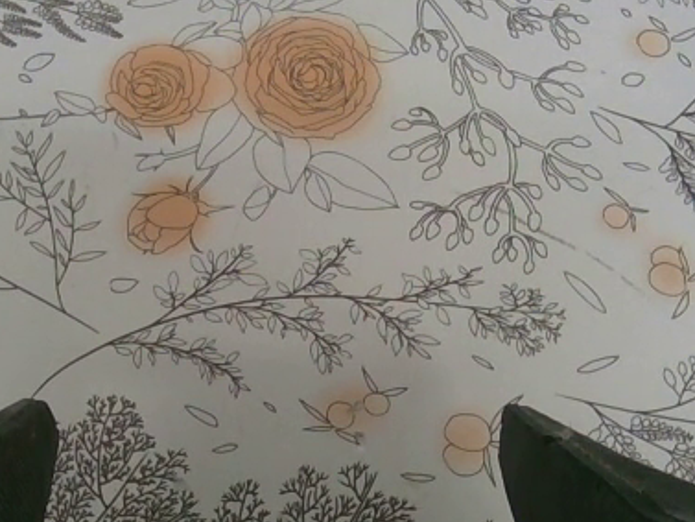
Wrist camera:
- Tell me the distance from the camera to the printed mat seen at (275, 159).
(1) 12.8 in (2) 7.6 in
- (2) 7.6 in
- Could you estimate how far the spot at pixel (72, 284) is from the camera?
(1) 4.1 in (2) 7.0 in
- (2) 7.0 in
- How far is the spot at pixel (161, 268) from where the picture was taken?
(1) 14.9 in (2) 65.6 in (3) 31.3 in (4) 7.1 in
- (4) 7.1 in
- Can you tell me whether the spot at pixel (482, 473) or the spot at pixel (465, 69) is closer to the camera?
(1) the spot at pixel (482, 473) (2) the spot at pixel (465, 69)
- (1) the spot at pixel (482, 473)
